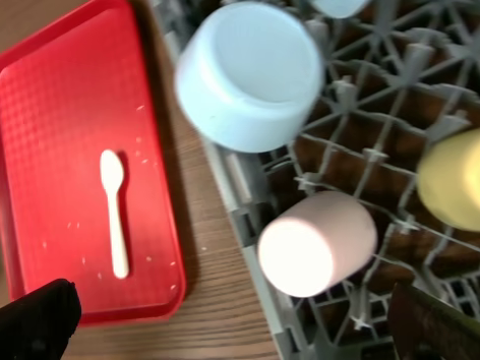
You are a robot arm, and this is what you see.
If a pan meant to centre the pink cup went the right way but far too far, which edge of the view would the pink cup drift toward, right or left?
left

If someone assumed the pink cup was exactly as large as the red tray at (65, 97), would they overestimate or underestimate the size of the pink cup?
overestimate

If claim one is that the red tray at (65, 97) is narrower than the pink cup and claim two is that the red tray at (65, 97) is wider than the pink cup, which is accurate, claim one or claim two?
claim two

